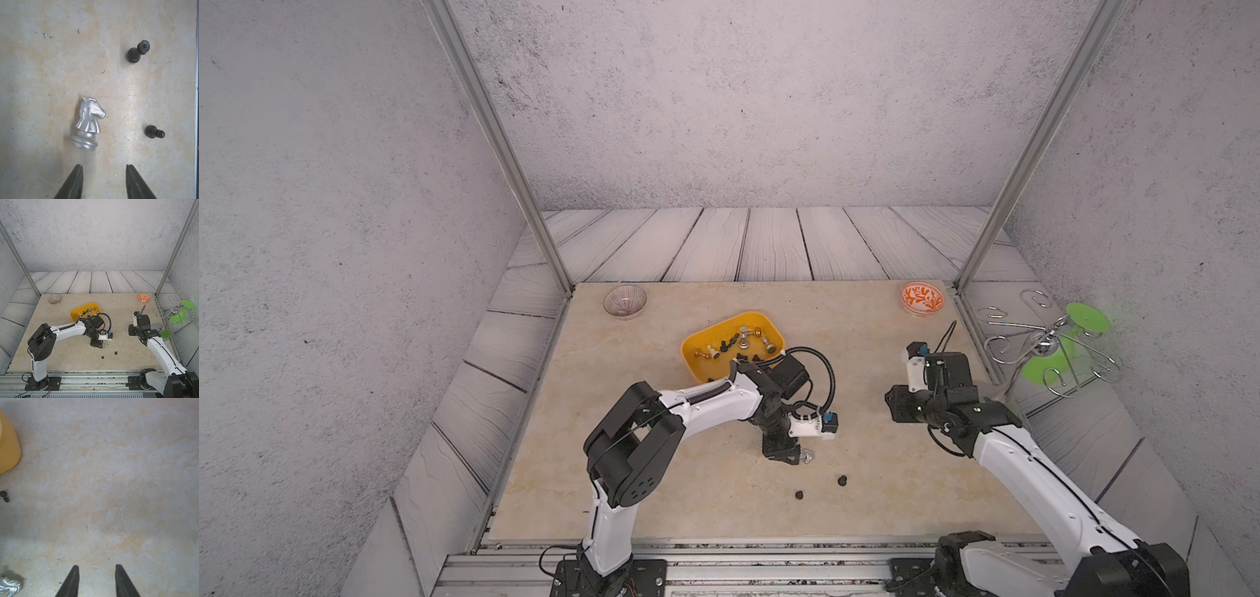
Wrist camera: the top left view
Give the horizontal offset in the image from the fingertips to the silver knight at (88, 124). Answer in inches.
0.5in left

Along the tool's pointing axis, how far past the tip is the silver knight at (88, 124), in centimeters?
3.0cm

